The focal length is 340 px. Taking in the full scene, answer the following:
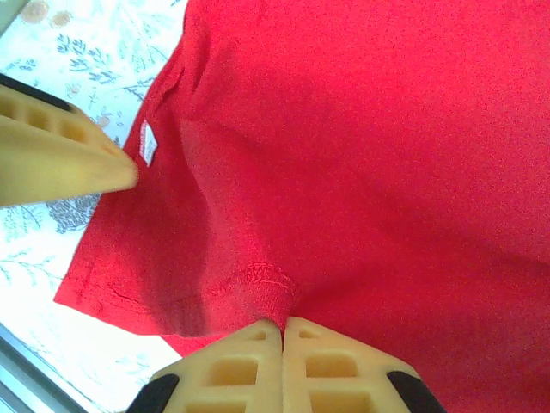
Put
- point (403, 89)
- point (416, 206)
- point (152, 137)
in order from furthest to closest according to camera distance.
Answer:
point (152, 137)
point (403, 89)
point (416, 206)

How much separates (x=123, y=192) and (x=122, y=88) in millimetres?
119

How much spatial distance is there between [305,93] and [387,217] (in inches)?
4.89

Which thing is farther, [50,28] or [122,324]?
[50,28]

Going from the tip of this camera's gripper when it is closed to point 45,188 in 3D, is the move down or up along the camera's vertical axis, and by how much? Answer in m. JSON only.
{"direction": "up", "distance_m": 0.043}

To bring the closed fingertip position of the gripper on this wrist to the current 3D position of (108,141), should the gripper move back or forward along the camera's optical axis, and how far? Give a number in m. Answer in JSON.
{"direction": "forward", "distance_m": 0.058}

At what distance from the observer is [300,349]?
0.073 metres

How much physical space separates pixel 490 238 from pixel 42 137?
0.266 metres

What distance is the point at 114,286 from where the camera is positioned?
0.267m

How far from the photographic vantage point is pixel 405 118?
0.266 m

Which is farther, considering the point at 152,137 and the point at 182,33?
the point at 182,33

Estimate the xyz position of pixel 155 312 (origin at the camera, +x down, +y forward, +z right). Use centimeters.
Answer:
(8.0, 25.0, -9.2)

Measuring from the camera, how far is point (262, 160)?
0.270 m

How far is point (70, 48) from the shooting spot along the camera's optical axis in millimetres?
365

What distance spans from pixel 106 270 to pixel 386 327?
22.1 cm

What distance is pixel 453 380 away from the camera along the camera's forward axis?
0.694 ft

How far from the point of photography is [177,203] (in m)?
0.273

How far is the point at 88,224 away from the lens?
0.292 meters

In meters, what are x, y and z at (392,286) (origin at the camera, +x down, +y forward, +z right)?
(0.056, 0.231, 0.079)

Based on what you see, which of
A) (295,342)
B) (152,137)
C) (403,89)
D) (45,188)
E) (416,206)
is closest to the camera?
(295,342)

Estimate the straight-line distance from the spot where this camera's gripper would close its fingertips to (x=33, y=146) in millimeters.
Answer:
117

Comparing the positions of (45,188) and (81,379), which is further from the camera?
(81,379)

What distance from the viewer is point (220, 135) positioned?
0.277 metres

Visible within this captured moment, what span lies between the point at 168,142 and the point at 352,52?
0.584ft

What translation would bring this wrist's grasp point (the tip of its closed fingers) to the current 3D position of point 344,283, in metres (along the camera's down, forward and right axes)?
(0.018, 0.141, 0.045)

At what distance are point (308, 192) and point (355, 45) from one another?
0.455 ft

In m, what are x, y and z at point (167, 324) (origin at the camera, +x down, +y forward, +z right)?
(0.087, 0.246, -0.081)
